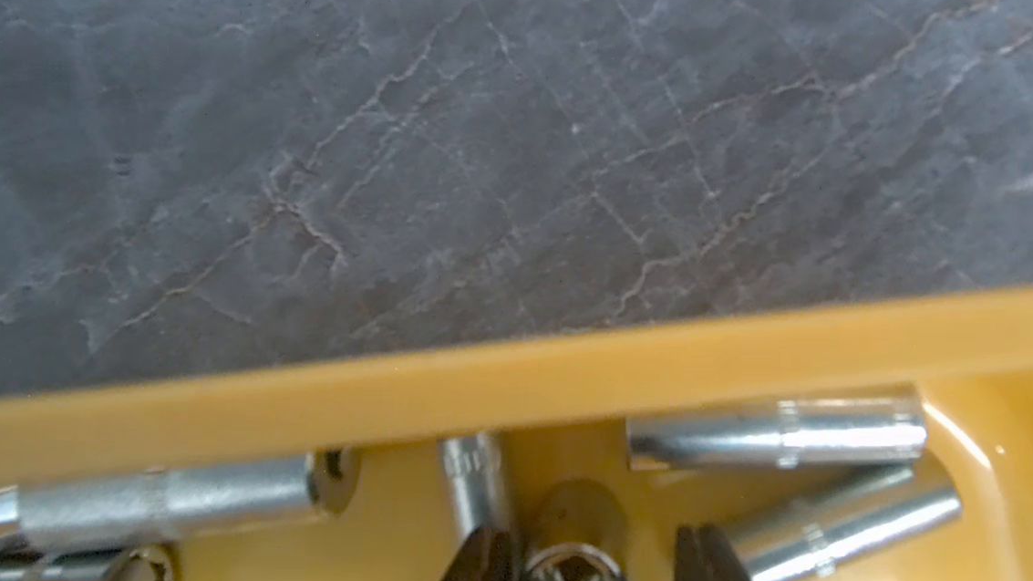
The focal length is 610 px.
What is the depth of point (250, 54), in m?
0.12
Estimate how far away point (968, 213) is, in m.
0.11
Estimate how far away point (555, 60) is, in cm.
11.5
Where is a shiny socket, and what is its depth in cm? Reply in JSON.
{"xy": [830, 429], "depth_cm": 9.7}
